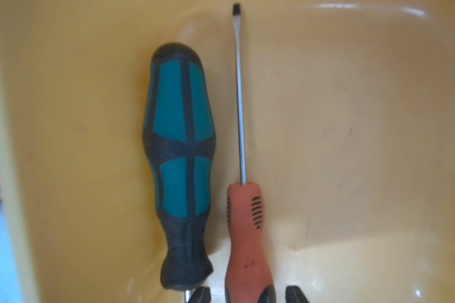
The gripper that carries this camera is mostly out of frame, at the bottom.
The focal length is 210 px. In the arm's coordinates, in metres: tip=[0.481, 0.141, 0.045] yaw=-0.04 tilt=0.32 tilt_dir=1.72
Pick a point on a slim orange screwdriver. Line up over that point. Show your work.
Slim orange screwdriver: at (248, 280)
Going straight down, the gripper lands at: (249, 298)
Offset right in the image ≈ 0.000 m
Offset up in the image ≈ 0.011 m
Image right, in the arm's axes = (cos(yaw), sin(yaw)) = (cos(-0.04), sin(-0.04)) = (0.999, -0.040)
Image up, in the arm's axes = (-sin(yaw), cos(yaw)) = (0.040, 0.999)
Move = offset right × image right + offset up × image up = 0.000 × (0.999, -0.040) + 0.011 × (0.040, 0.999) = (0.000, 0.011) m
New position = tip + move = (0.481, 0.141) + (0.000, 0.011) = (0.481, 0.152) m
Distance to move = √(0.000² + 0.011²) = 0.011 m
Lined up to begin with (within 0.02 m)? 0.011 < 0.02, so yes
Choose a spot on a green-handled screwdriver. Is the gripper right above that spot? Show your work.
Green-handled screwdriver: at (179, 136)
Going straight down, the gripper lands at: (249, 298)
Offset right in the image ≈ -0.027 m
Offset up in the image ≈ 0.067 m
Image right, in the arm's axes = (cos(yaw), sin(yaw)) = (cos(-0.04), sin(-0.04)) = (0.999, -0.040)
Image up, in the arm's axes = (-sin(yaw), cos(yaw)) = (0.040, 0.999)
Move = offset right × image right + offset up × image up = -0.027 × (0.999, -0.040) + 0.067 × (0.040, 0.999) = (-0.024, 0.068) m
New position = tip + move = (0.481, 0.141) + (-0.024, 0.068) = (0.457, 0.209) m
Distance to move = √((-0.024)² + 0.068²) = 0.072 m
Lined up (within 0.02 m)? 0.072 ≥ 0.02, so no
